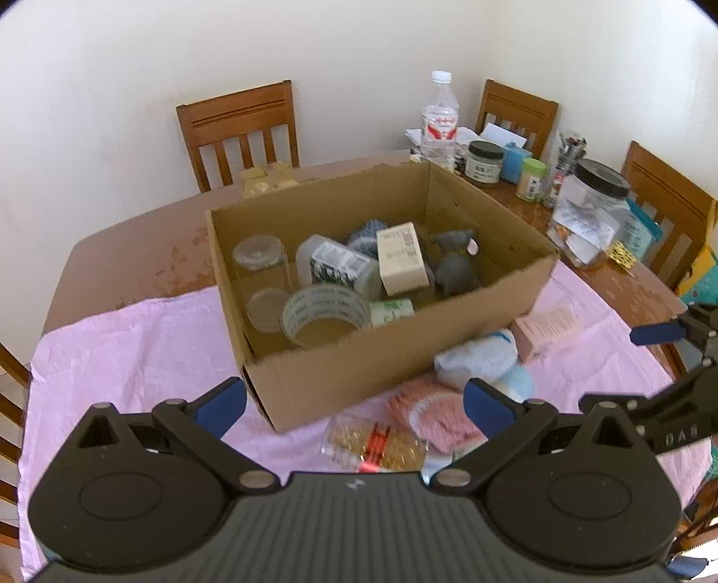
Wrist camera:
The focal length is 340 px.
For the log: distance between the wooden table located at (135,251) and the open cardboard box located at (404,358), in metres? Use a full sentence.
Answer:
The distance of the wooden table located at (135,251) from the open cardboard box located at (404,358) is about 0.474m.
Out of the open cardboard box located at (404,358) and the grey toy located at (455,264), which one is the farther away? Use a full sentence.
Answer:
Between the open cardboard box located at (404,358) and the grey toy located at (455,264), the object deeper in the scene is the grey toy.
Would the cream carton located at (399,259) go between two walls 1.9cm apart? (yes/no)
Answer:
no
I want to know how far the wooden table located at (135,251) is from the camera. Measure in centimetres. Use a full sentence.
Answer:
The distance from the camera to the wooden table located at (135,251) is 46.7cm.
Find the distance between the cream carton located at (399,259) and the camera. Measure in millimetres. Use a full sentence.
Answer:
From the lens, the cream carton located at (399,259) is about 308mm away.
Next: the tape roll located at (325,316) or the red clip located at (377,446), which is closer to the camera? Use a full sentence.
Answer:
Between the tape roll located at (325,316) and the red clip located at (377,446), the one more in the foreground is the red clip.
